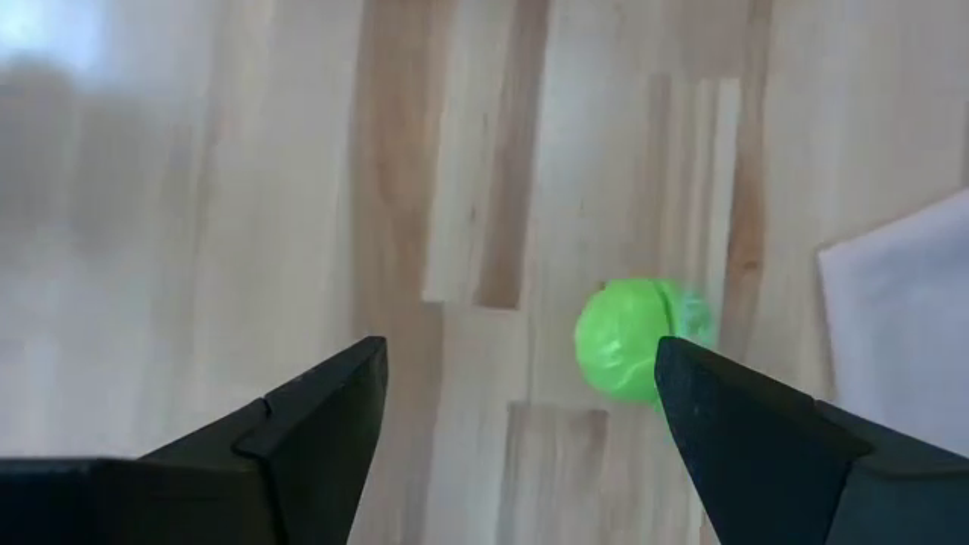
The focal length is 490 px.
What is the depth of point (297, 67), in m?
0.236
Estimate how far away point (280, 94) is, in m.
0.236
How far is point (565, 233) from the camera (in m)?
0.225
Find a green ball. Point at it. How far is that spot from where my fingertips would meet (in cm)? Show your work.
Where the fingertips would meet: at (534, 363), depth ≈ 11.0 cm
Green ball: at (641, 311), depth ≈ 18.6 cm
Forward = object depth − fingertip depth = 18.6 − 11.0 = 7.6 cm
Right of the fingertips ≈ 4.8 cm
Down from the fingertips ≈ -0.6 cm
Total distance = √(forward² + right² + down²) = √(7.6² + 4.8² + (-0.6)²) = 9.0 cm
